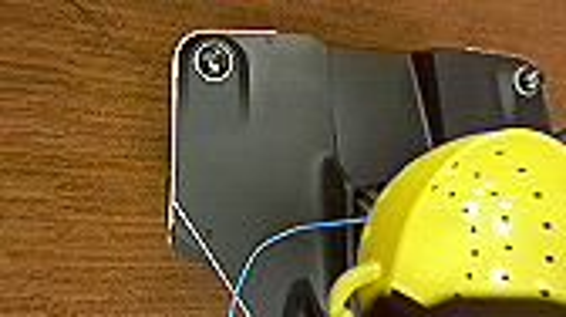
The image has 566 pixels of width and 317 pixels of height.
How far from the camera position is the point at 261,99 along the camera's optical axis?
450 millimetres

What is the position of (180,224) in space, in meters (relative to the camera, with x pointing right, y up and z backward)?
(-0.136, -0.087, -0.405)

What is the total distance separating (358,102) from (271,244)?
277 mm

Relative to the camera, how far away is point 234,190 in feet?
1.380

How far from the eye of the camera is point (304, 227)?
421 millimetres

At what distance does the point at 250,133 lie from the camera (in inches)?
17.28

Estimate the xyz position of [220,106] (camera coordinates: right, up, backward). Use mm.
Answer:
(-89, 75, -437)

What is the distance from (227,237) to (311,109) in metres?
0.221

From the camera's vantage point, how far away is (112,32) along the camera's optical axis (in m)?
0.506

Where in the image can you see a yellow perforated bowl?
(473, 227)

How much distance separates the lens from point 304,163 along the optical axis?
0.444m

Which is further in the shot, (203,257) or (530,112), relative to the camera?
(530,112)

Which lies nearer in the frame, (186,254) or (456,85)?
(186,254)

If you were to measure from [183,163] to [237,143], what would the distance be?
0.078 metres

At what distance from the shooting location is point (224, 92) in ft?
1.444

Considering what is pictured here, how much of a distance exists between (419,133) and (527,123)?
0.643ft

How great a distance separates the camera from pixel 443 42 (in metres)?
0.652
